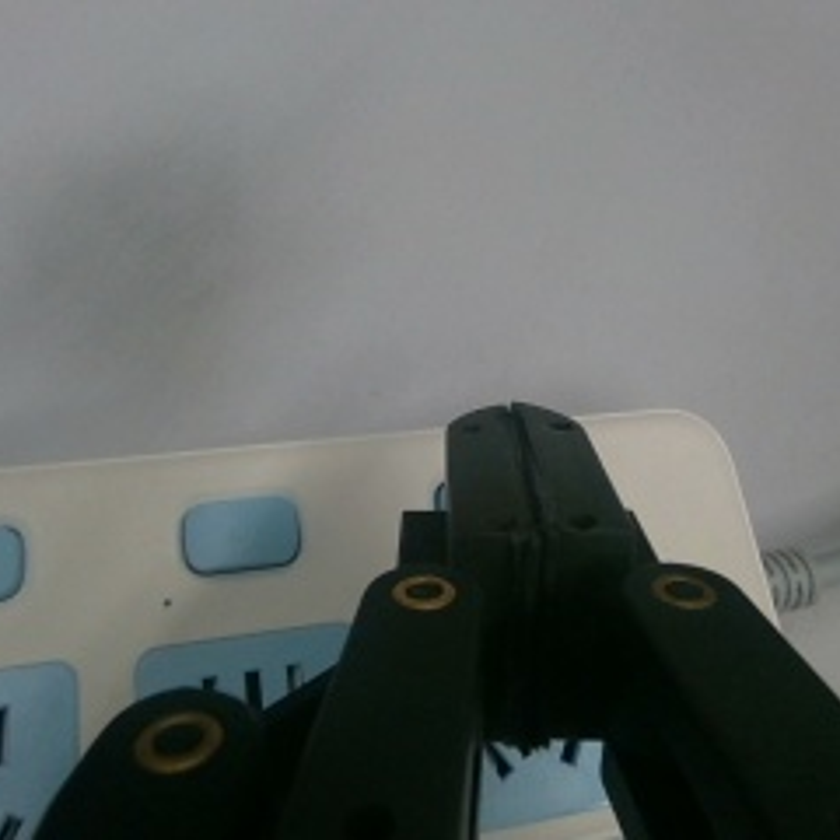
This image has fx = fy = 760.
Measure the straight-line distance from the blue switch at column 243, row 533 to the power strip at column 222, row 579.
0.8 cm.
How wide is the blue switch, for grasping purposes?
1.2 cm.
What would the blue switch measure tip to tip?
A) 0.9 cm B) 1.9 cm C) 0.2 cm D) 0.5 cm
B
